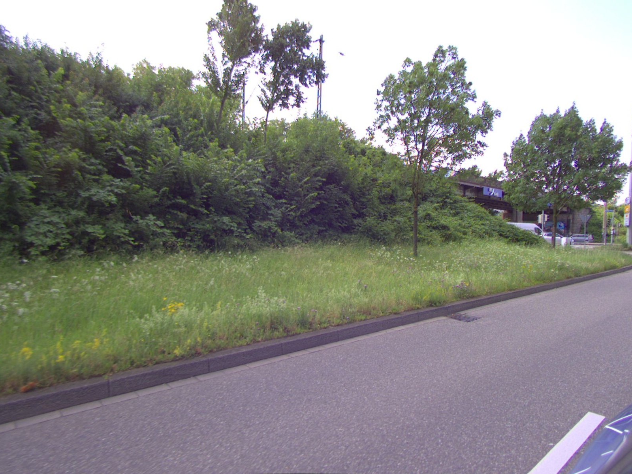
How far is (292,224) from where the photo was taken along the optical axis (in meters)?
14.0

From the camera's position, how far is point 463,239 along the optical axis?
20854mm

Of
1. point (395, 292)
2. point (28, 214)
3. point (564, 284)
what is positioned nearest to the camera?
point (395, 292)

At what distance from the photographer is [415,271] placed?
10.9m

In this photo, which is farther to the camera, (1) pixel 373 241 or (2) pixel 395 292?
(1) pixel 373 241

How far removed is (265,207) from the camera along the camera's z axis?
13.0 m

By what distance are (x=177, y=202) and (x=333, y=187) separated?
7440 millimetres

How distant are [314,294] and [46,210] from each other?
20.2 feet

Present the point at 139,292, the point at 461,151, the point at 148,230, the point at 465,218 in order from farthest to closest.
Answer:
1. the point at 465,218
2. the point at 461,151
3. the point at 148,230
4. the point at 139,292

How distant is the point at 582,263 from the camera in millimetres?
14803

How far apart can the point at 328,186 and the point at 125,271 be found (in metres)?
10.5

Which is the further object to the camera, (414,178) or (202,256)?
(414,178)

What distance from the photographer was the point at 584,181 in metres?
21.8

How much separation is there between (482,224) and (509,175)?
4.02 m

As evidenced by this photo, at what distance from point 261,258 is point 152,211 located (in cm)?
360

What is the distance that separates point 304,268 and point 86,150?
6.60m

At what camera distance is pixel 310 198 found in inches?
602

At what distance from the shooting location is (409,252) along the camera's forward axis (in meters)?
14.8

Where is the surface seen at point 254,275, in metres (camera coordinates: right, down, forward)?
(-1.39, 0.84, 8.79)

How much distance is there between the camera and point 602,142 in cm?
2194

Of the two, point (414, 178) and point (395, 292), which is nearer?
point (395, 292)

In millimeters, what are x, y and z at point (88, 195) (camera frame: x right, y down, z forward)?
(-4969, -865, 8392)

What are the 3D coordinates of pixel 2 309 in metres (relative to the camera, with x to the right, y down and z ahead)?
(-3.97, 0.89, 4.84)
